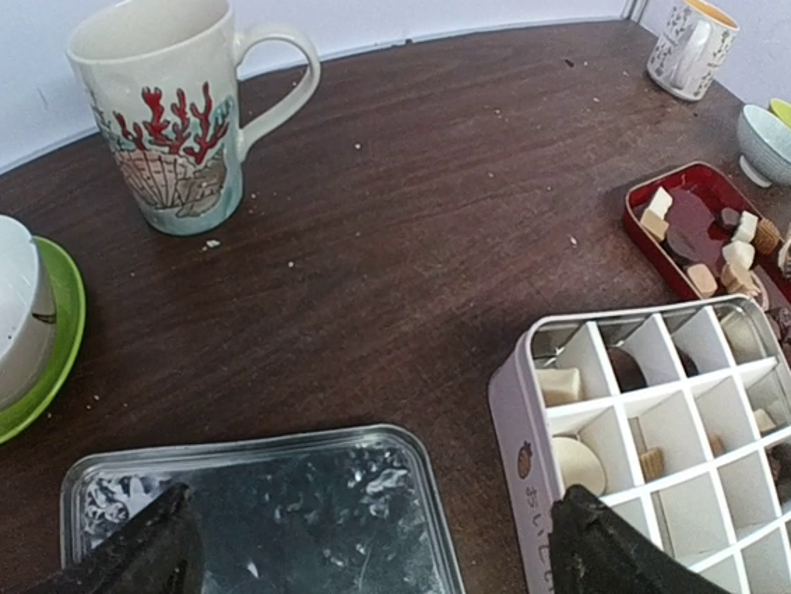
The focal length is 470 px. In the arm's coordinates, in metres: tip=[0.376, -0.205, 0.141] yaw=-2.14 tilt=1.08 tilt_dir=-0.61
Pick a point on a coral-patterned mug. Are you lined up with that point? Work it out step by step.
Coral-patterned mug: at (157, 56)
Spot straight below the gripper: (357, 551)
Offset right in the picture: about -0.102 m
Offset up in the picture: about 0.174 m
Picture right, in the arm's axes = (cos(yaw), sin(yaw)) = (cos(-2.14), sin(-2.14)) = (-0.539, -0.842)
Picture up, in the arm's axes = (-sin(yaw), cos(yaw)) = (0.842, -0.539)
Move = offset right * picture right + offset up * picture up = -0.102 * (-0.539, -0.842) + 0.174 * (0.842, -0.539) = (0.201, -0.008) m
New position = tip + move = (0.376, -0.205) + (0.201, -0.008) = (0.577, -0.213) m
Length of the move = sqrt(0.201^2 + (-0.008)^2) = 0.201 m
Lined up (within 0.02 m)? 0.201 >= 0.02, so no
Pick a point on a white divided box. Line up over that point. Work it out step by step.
White divided box: at (719, 513)
Spot straight below the gripper: (357, 551)
Offset right in the picture: about 0.173 m
Offset up in the picture: about -0.007 m, ignoring height (the point only appears above the landing spot because of the viewpoint)
Picture right, in the arm's axes = (cos(yaw), sin(yaw)) = (cos(-2.14), sin(-2.14)) = (-0.539, -0.842)
Picture up, in the arm's axes = (-sin(yaw), cos(yaw)) = (0.842, -0.539)
Move = offset right * picture right + offset up * picture up = 0.173 * (-0.539, -0.842) + (-0.007) * (0.842, -0.539) = (-0.099, -0.142) m
New position = tip + move = (0.376, -0.205) + (-0.099, -0.142) = (0.277, -0.347) m
Length of the move = sqrt((-0.099)^2 + (-0.142)^2) = 0.173 m
Lined up already (within 0.02 m)? 0.173 >= 0.02, so no
